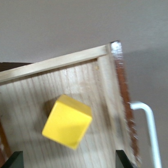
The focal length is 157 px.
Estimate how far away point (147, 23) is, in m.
0.311
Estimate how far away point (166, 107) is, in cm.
34.0
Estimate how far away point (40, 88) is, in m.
0.207
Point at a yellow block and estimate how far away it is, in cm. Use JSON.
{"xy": [67, 121], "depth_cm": 17.6}
